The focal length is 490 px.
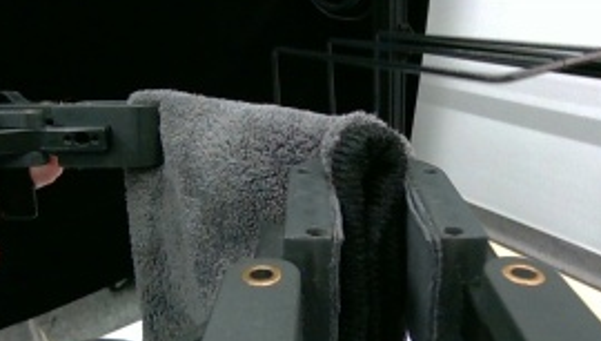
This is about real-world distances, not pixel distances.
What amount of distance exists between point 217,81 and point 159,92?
1.232 metres

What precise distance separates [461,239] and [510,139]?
1.632 metres

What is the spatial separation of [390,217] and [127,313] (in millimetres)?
1513

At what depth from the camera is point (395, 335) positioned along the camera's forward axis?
0.303 ft

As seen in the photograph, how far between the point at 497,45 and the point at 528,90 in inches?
13.98

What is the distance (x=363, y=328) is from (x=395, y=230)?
19 mm

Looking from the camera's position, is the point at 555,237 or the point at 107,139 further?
the point at 555,237

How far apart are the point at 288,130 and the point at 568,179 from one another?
5.096 ft

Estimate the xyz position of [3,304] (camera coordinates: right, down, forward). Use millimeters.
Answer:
(-779, 351, 1298)

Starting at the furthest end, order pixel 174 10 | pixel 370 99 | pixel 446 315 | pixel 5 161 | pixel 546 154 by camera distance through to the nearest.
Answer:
pixel 370 99, pixel 546 154, pixel 174 10, pixel 5 161, pixel 446 315

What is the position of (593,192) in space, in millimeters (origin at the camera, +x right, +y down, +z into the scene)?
(864, 66, 1387)

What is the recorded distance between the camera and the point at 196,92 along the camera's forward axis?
1.364m

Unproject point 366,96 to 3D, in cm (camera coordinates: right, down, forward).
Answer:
(22.9, -25.5, 167.0)

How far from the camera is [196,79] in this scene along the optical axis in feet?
4.428

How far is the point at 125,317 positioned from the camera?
4.701 feet

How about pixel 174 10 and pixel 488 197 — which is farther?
pixel 488 197

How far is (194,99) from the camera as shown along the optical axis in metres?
0.173

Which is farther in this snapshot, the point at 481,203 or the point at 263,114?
the point at 481,203

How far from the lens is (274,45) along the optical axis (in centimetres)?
144.8

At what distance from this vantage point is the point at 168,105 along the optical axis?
0.183 m

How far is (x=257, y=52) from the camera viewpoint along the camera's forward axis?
4.678 ft

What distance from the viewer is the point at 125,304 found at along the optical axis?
1484mm

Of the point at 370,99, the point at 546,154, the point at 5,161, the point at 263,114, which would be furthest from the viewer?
the point at 370,99
